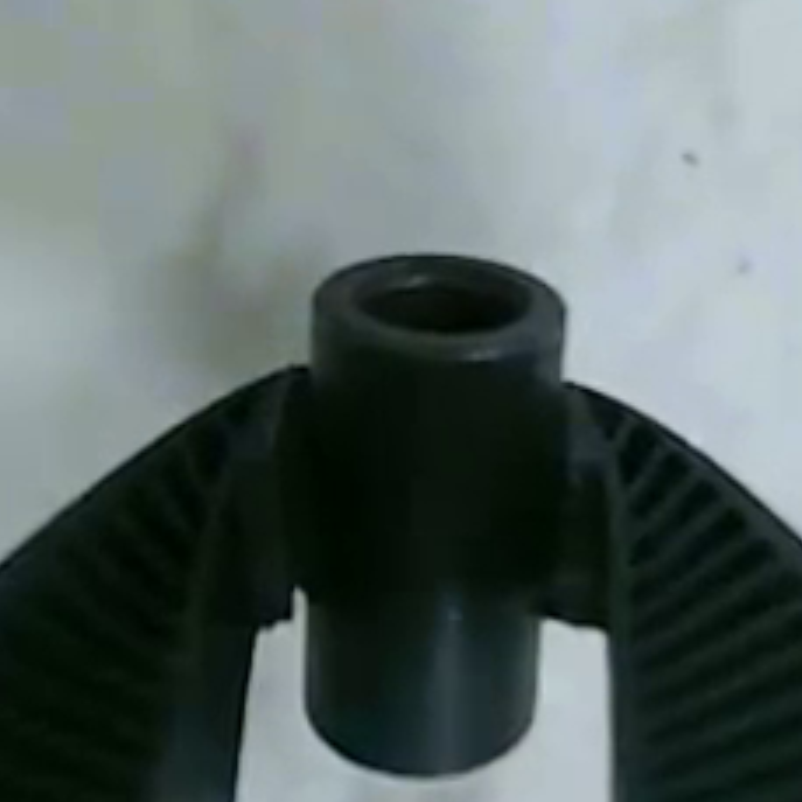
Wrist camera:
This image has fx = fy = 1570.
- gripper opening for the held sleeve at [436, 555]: 19 mm.
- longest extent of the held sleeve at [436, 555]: 40 mm.
